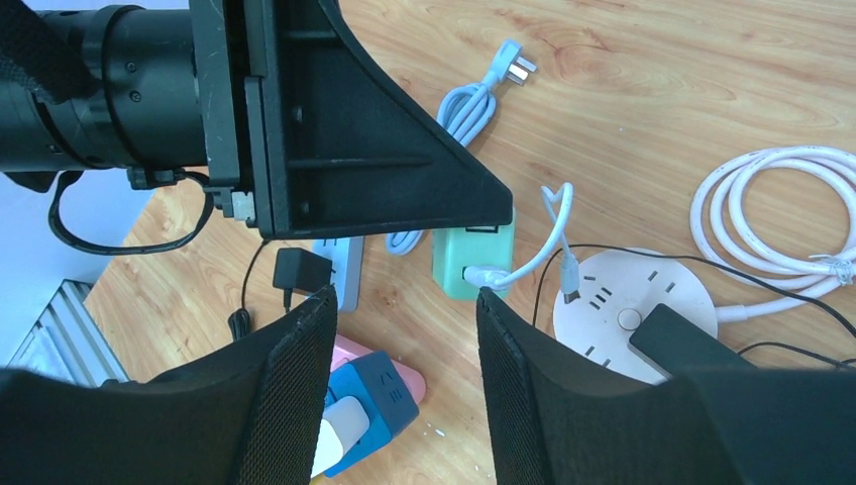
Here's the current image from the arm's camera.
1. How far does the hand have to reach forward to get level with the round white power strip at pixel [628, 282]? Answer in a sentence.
Along the tool axis, the round white power strip at pixel [628, 282] sits beyond the tool tip by 8.9 cm.
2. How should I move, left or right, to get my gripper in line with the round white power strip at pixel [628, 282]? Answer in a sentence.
To line up with the round white power strip at pixel [628, 282], the gripper must shift right.
